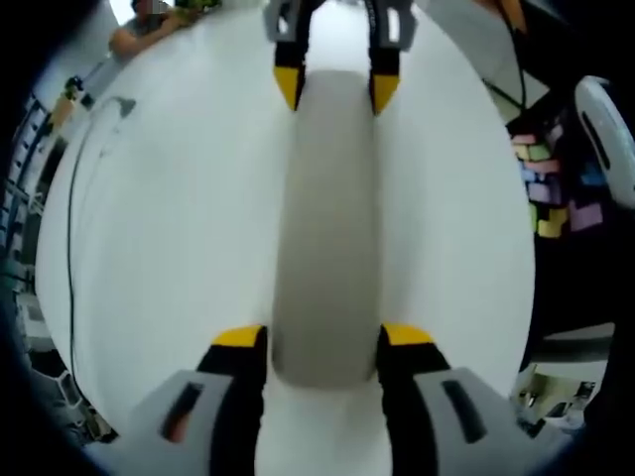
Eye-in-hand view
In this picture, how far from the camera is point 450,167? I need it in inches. roughly 5.9 inches
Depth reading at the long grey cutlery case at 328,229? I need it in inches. roughly 4.1 inches
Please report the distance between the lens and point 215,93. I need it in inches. roughly 6.8 inches
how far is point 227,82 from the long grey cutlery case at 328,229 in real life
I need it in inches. roughly 9.0 inches
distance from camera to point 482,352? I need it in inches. roughly 4.4 inches
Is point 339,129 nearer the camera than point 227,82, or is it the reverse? point 339,129
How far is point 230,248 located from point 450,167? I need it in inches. roughly 7.4 inches
